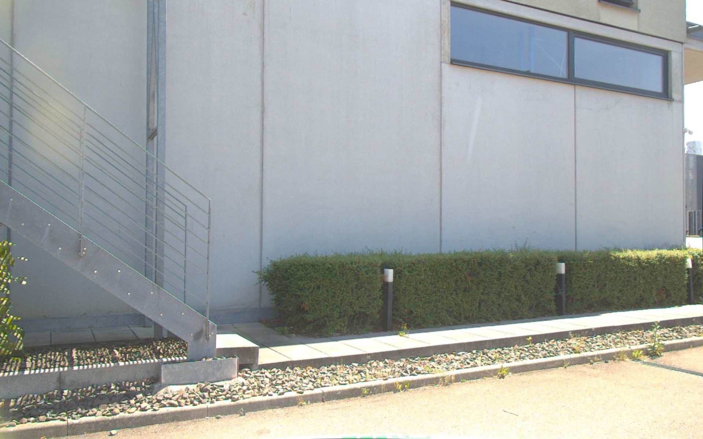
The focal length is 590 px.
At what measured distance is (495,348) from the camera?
21.7ft

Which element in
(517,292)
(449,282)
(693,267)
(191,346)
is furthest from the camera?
(693,267)

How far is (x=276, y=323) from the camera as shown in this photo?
744 centimetres

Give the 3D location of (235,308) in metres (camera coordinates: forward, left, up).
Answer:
(7.60, 1.57, -1.14)

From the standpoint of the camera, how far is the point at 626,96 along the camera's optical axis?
11107 mm

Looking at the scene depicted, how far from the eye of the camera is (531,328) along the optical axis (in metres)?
7.27

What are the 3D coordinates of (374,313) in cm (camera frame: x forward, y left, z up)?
(720, -21, -113)

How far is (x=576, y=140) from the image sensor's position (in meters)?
10.4

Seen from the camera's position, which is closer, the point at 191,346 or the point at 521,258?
the point at 191,346

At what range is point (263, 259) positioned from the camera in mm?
7768

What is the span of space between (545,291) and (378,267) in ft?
8.99

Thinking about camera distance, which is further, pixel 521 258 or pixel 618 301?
pixel 618 301

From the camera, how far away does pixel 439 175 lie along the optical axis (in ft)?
29.8

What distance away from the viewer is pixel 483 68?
9.51 metres

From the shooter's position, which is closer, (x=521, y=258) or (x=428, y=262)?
(x=428, y=262)

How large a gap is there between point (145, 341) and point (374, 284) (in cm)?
265

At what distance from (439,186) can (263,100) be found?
9.86 ft

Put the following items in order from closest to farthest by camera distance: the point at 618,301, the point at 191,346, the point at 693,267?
the point at 191,346
the point at 618,301
the point at 693,267

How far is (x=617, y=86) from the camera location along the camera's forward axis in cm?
1293

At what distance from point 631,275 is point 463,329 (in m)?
3.56

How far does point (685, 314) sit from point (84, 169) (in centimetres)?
800

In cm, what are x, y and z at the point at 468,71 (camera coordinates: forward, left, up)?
(937, -176, 218)

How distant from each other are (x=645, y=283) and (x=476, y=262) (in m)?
3.38
